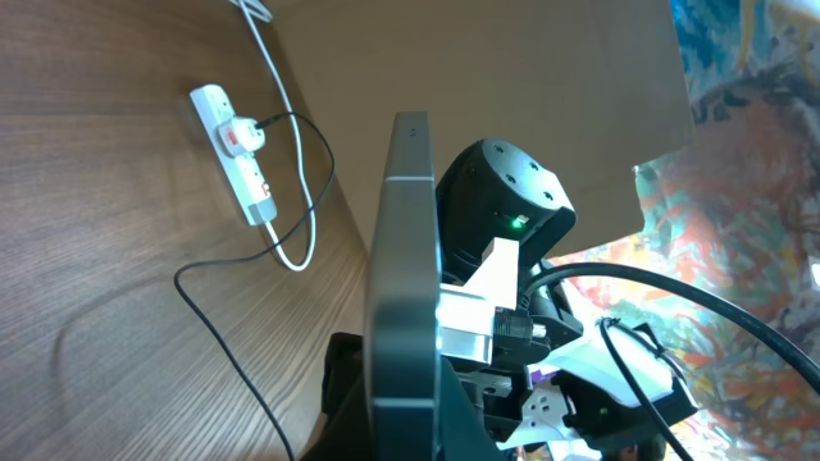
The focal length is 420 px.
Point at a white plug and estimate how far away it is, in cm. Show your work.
Position in the image: (244, 136)
Edge pixels: (233, 118), (251, 151)
Span in pixels = sqrt((251 - 233)^2 + (151 - 118)^2) = 38 px
Real span: about 4.7 cm
Distance = focal length * real span / span in pixels = 420 * 4.7 / 38 = 51.9 cm
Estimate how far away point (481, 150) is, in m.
0.22
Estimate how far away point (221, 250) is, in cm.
52.5
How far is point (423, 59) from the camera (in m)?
0.90
